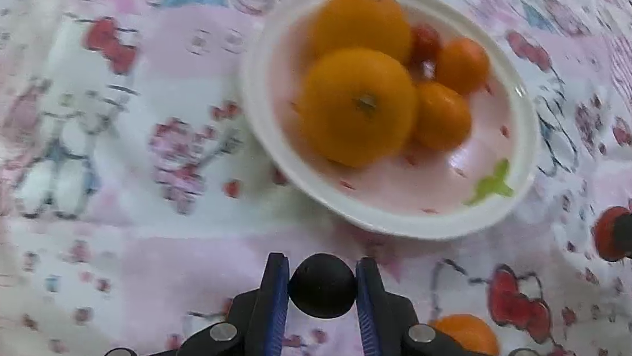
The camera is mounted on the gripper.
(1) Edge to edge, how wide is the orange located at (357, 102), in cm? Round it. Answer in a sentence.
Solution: I'd estimate 6 cm.
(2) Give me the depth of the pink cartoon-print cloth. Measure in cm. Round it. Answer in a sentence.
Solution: Its depth is about 16 cm.
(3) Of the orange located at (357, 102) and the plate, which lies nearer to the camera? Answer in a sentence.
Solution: The orange is closer to the camera.
